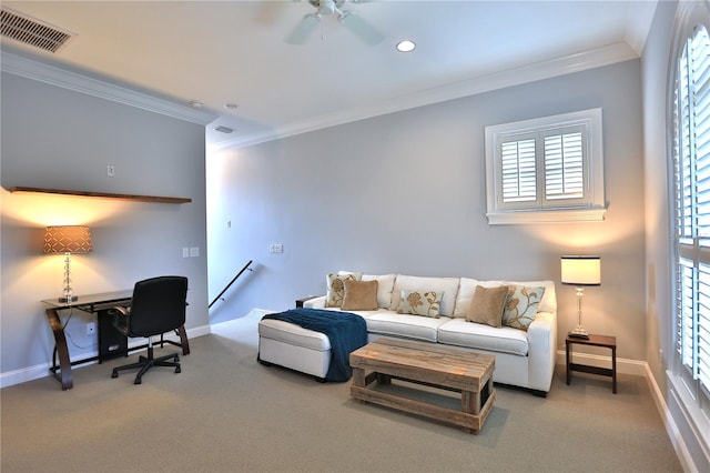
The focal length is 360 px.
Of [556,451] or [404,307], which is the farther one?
[404,307]

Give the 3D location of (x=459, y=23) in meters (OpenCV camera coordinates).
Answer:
(0.87, -1.77, 2.99)

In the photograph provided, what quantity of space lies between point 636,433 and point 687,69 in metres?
2.24

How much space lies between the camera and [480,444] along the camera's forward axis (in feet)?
7.59

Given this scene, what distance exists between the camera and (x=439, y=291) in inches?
156

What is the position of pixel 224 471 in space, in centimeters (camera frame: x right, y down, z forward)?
(-76, 137, 210)

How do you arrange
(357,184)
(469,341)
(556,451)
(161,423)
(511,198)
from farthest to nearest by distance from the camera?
(357,184) > (511,198) > (469,341) > (161,423) > (556,451)

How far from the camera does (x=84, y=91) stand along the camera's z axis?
12.9 ft

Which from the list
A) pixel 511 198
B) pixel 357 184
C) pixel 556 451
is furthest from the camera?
pixel 357 184

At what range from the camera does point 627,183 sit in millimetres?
3395

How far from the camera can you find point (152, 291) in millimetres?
3383

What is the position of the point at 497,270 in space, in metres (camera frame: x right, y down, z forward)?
(1.59, 0.38, 4.03)

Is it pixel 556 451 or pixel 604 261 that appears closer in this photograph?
pixel 556 451

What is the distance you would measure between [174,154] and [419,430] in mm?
4409

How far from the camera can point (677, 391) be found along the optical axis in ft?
7.10

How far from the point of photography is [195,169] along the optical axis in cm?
506

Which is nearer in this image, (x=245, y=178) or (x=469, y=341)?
(x=469, y=341)

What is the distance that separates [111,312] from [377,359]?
3110mm

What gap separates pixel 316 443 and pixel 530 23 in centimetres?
362

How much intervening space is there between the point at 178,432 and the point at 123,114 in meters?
3.64

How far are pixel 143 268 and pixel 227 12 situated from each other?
3.15 metres

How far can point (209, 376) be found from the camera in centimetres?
352

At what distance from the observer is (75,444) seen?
239 centimetres
